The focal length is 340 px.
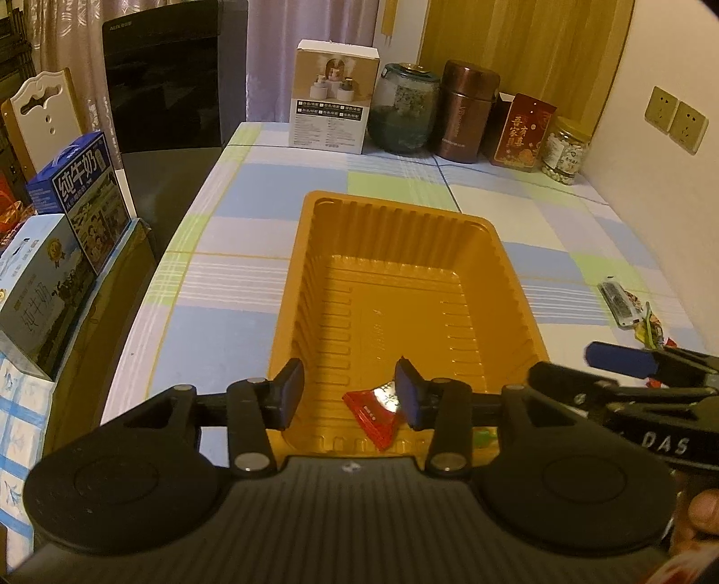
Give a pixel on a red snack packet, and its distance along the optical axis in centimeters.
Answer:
[375,411], 23.7 centimeters

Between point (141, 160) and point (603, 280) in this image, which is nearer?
point (603, 280)

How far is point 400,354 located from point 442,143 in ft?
1.547

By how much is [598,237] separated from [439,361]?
468 millimetres

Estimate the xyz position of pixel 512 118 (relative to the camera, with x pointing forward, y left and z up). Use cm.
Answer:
(54.6, -31.9, 32.6)

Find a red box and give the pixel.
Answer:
[521, 133]

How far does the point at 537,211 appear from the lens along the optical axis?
1.724ft

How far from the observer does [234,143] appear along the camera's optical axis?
0.548 m

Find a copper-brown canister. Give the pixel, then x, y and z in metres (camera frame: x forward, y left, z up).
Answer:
(468, 112), at (0.543, -0.220, 0.321)

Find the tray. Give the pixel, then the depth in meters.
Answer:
[407, 288], 0.358 meters

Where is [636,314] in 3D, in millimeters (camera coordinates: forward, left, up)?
(345, -404, -42)

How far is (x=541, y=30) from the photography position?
469mm

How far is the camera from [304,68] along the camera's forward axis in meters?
0.449

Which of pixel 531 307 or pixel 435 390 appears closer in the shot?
pixel 435 390

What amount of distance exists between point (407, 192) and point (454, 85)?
248 mm

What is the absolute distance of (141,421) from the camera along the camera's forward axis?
72mm

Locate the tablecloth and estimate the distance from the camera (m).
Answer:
(252, 243), 0.375 m

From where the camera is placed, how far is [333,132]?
0.536 m

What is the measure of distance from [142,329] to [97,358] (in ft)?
1.721

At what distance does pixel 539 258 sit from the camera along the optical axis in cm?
43.2

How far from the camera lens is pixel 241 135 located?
574 mm

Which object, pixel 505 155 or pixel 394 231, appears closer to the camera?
pixel 394 231
